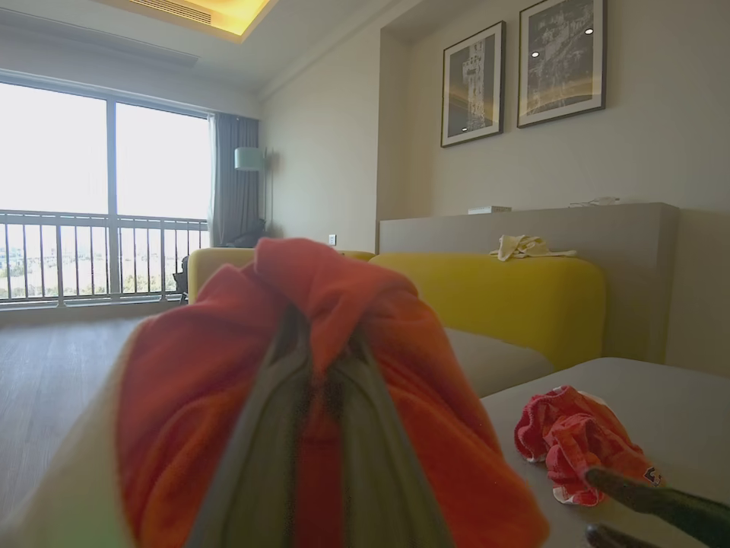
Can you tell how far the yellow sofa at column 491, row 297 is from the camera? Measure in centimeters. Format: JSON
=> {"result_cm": 148.6}
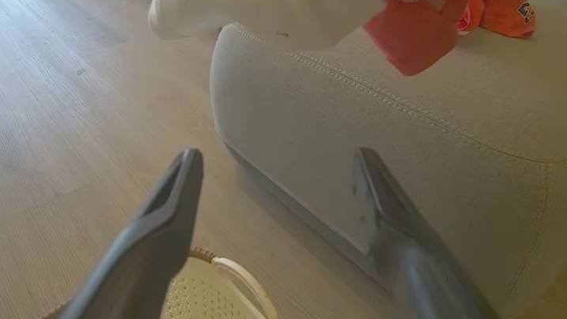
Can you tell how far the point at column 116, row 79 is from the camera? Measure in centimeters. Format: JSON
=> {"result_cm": 108.2}
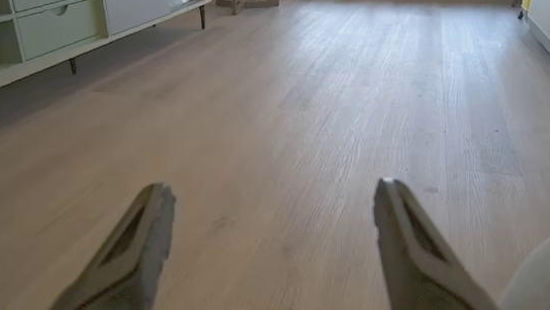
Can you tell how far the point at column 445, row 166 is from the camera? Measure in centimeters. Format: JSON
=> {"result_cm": 126.6}
